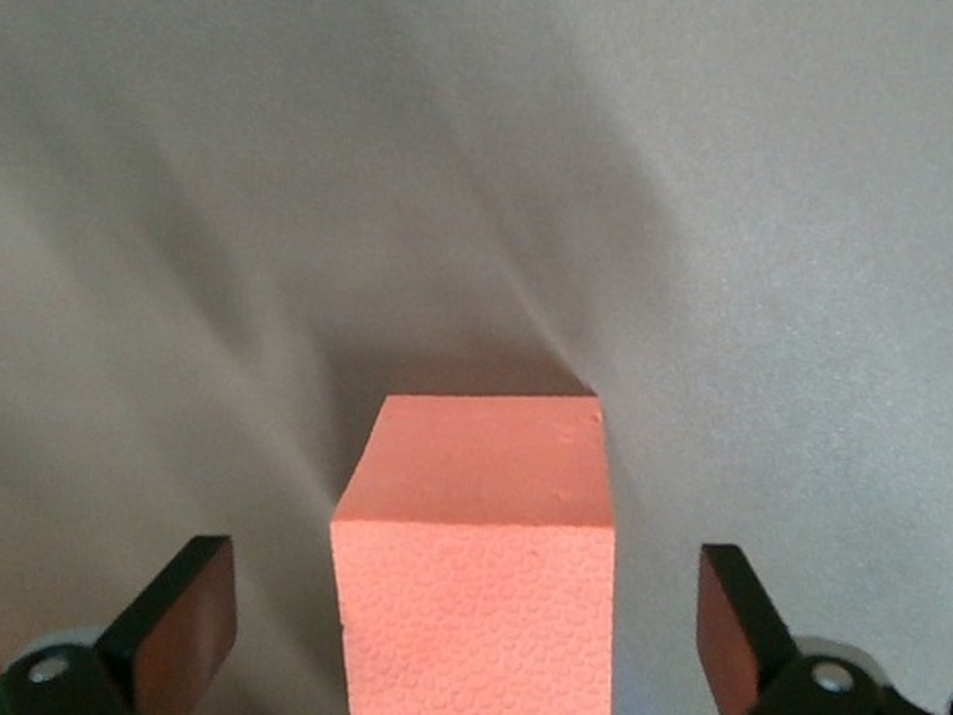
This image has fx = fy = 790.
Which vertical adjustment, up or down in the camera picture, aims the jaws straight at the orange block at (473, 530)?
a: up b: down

a

